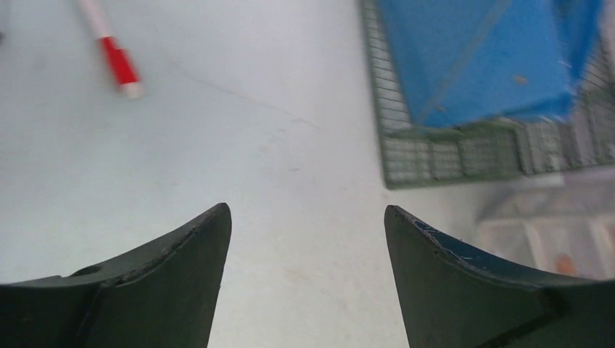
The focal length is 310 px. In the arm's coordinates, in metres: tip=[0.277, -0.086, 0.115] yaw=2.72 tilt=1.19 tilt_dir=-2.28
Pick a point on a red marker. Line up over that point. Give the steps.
Red marker: pixel (116, 56)
Where the gripper would land: (222, 224)
Gap right in the picture ~ -0.083 m
Gap up in the picture ~ 0.106 m
Picture right, in the arm's axes = (cos(yaw), sin(yaw)) = (cos(2.72), sin(2.72)) = (-0.912, 0.409)
Picture up, in the arm's axes = (-sin(yaw), cos(yaw)) = (-0.409, -0.912)
Move = gap right * picture right + gap up * picture up = -0.083 * (-0.912, 0.409) + 0.106 * (-0.409, -0.912) = (0.032, -0.131) m
Target = tip + move = (0.277, -0.086) + (0.032, -0.131) = (0.309, -0.217) m
Length of the move = sqrt(0.032**2 + (-0.131)**2) = 0.135 m
Lined up to begin with (within 0.02 m)? 0.135 >= 0.02, so no
